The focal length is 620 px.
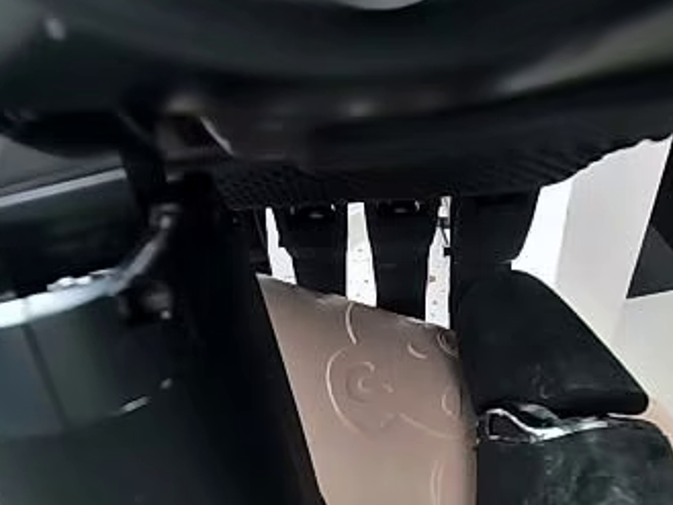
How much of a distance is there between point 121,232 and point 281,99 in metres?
0.02

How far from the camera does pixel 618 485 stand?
6.7 centimetres

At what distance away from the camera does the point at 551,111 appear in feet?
0.19

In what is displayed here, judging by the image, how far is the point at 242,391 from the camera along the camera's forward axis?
0.06 metres

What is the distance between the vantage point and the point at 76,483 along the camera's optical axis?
5.4 centimetres

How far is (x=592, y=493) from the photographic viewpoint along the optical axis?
0.07 metres

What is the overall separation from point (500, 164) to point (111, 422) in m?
0.05

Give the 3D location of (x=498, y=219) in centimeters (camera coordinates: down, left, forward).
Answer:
(-0.5, -2.7, 10.8)

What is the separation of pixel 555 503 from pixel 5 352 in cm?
5.9

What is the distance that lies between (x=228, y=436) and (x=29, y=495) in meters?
0.02

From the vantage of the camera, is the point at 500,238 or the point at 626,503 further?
the point at 500,238

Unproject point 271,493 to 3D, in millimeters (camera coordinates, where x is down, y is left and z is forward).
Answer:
(27, 7, 66)

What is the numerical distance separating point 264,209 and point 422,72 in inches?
1.69

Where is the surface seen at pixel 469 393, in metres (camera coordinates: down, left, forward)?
(0.019, -0.018, 0.083)

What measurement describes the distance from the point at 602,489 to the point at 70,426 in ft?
0.19

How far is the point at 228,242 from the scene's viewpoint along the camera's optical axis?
68 millimetres

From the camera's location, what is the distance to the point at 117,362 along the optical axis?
5.4 cm

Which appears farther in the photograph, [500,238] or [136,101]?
[500,238]

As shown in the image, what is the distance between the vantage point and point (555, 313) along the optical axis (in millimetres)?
86

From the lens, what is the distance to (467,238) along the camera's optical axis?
11.7 cm

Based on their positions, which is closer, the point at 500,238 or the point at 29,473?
the point at 29,473
